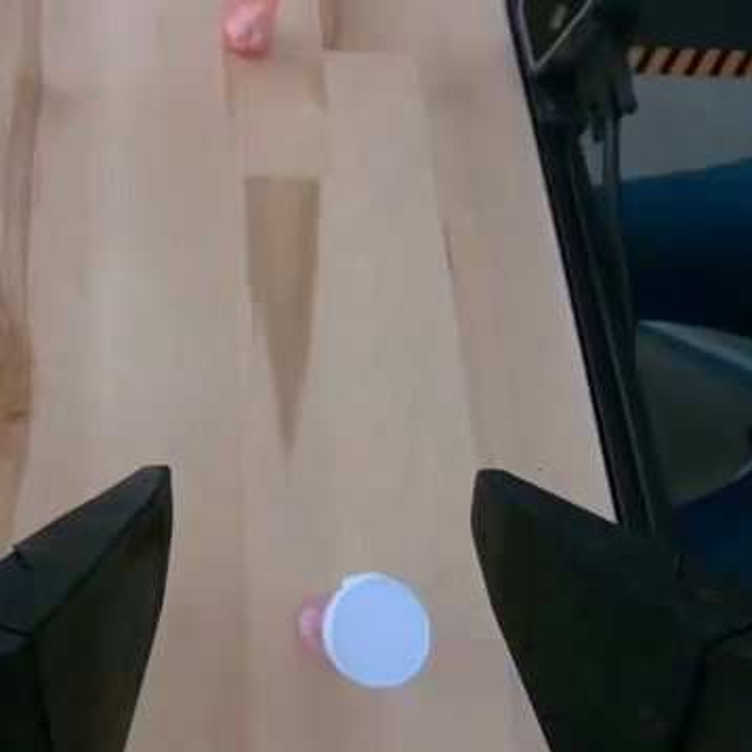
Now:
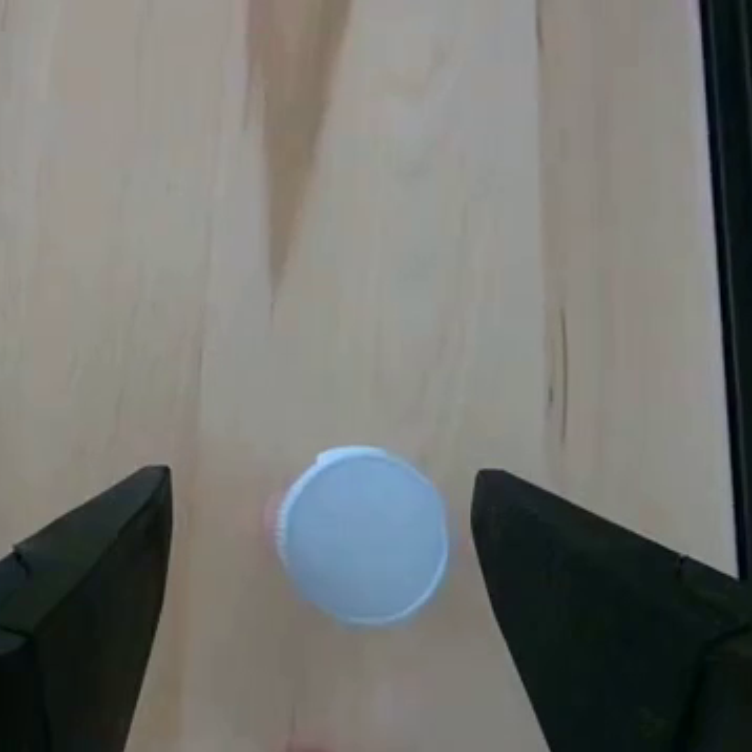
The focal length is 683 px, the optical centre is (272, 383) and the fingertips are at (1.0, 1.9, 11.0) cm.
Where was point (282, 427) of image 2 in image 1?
[307, 563]
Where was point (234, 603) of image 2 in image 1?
[284, 694]
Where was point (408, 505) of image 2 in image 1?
[408, 612]
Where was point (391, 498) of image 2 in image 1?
[397, 609]
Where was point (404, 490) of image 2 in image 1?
[404, 603]
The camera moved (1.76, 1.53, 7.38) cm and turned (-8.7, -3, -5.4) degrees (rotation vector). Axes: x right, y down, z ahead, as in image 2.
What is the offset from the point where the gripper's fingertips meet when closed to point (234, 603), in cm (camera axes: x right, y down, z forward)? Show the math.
Match in image 1: (284, 694)
Lens distortion: small
Corrected for the turn = (284, 694) rotated by (8.7, 3, 5.4) degrees = (295, 578)
Parallax in x = 295 − 234 = 61 px
Pixels from centre = 295 − 272 = 23 px
Depth = (focal length × move right − pixels from centre × move ahead) ÷ parallax = (683 × 1.76 − 23 × 7.38) ÷ 61 = (1202.08 − 169.74) ÷ 61 = 1032.34 ÷ 61 = 16.9 cm
Right of the camera = (x − centre x) × depth ÷ focal length = (234 − 272) × 16.9 ÷ 683 = -0.9 cm
Down from the camera = (y − centre y) × depth ÷ focal length = (603 − 383) × 16.9 ÷ 683 = 5.4 cm
Offset = (right, down, depth) − fingertips = (-0.9, 5.4, 16.9) − (1.0, 1.9, 11.0) = (-1.9, 3.5, 5.9) cm
Is that point where the fingertips would close? no
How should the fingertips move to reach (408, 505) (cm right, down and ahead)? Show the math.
Match in image 1: (408, 612)
Lens distortion: small, but the shift is too small to rely on once the turn is undone
Depth by eye ≈ 10.8 cm
Right of the camera = (x − centre x) × depth ÷ focal length = (408 − 272) × 10.8 ÷ 683 = 2.2 cm
Down from the camera = (y − centre y) × depth ÷ focal length = (505 − 383) × 10.8 ÷ 683 = 1.9 cm
Offset = (right, down, depth) − fingertips = (2.2, 1.9, 10.8) − (1.0, 1.9, 11.0) = (1.2, 0.0, -0.2) cm
Is that point where the fingertips would close? yes
